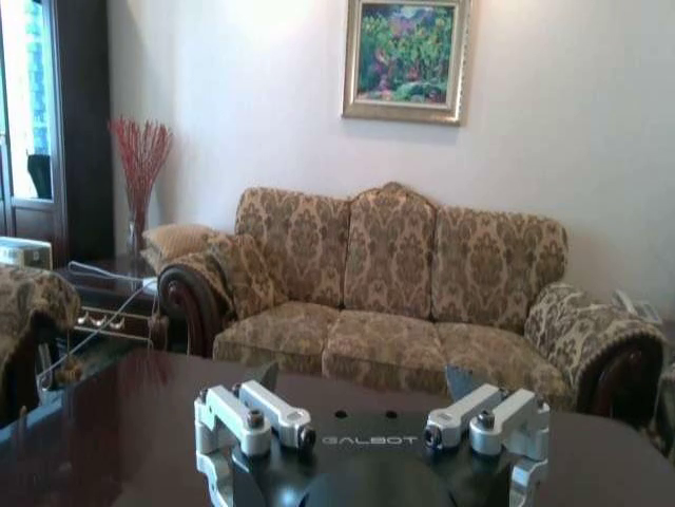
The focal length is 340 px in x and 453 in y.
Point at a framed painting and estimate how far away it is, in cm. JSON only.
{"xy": [406, 44], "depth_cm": 230.2}
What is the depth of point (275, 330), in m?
1.70
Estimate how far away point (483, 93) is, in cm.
227.9
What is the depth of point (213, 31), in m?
2.51
